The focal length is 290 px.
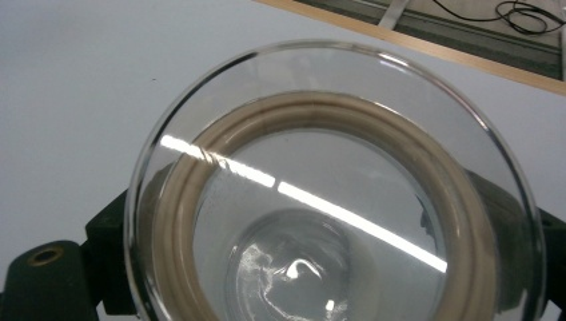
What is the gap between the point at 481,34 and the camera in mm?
1343

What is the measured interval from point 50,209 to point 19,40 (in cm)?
17.5

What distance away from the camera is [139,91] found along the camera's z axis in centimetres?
21.8

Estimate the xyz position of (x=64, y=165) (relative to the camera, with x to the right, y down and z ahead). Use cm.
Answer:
(-13.8, 0.2, 18.3)

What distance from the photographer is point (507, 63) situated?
1240 mm

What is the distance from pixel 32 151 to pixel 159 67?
104 mm

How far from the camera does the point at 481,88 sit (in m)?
0.225

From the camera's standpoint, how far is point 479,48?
4.229 feet

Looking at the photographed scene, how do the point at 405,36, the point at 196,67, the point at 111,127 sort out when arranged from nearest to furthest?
the point at 111,127, the point at 196,67, the point at 405,36

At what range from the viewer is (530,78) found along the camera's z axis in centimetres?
23.6

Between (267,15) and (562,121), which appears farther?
(267,15)

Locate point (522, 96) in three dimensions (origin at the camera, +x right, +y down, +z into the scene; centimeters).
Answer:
(18.6, -5.0, 22.2)

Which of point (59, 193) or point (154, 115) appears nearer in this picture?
point (59, 193)

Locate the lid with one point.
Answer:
(321, 166)

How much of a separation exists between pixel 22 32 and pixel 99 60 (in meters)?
0.084

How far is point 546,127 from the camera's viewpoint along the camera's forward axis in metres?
0.206

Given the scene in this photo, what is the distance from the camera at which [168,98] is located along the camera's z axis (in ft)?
0.703

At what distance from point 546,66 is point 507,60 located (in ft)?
0.508
